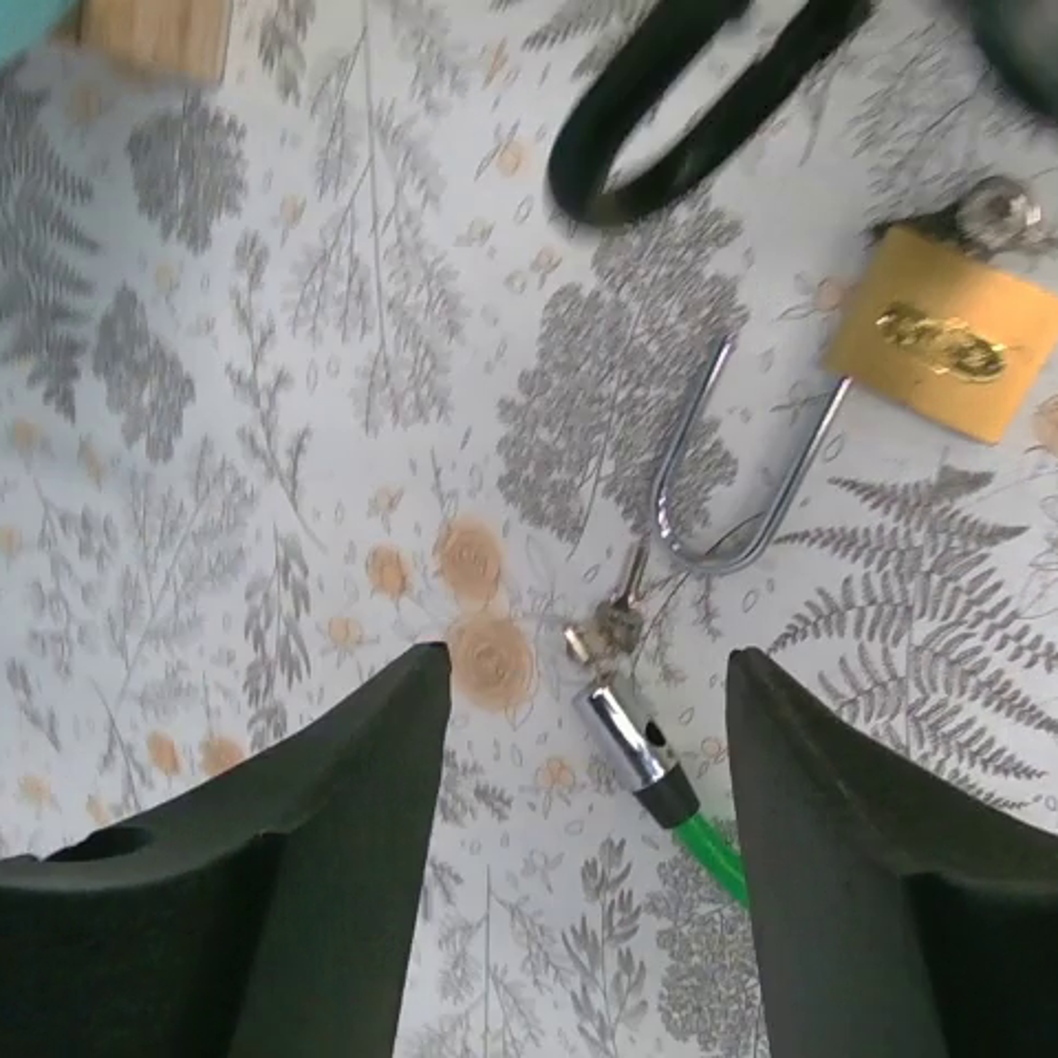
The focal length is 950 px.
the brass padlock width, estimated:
2.2 inches.
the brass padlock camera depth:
10.6 inches.
